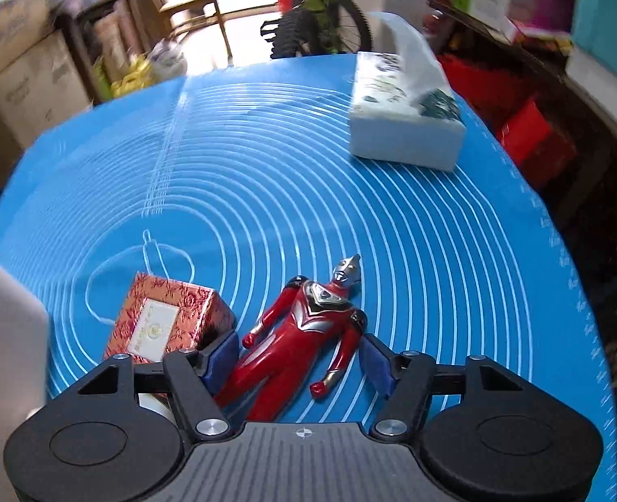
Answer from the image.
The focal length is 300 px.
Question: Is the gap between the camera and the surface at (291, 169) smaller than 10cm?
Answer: no

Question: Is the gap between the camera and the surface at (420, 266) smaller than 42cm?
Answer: yes

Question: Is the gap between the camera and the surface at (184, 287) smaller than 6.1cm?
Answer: no

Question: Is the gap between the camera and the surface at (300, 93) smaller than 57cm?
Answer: yes

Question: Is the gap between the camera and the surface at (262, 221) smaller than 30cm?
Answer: yes

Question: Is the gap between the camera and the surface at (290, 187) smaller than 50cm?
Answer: yes

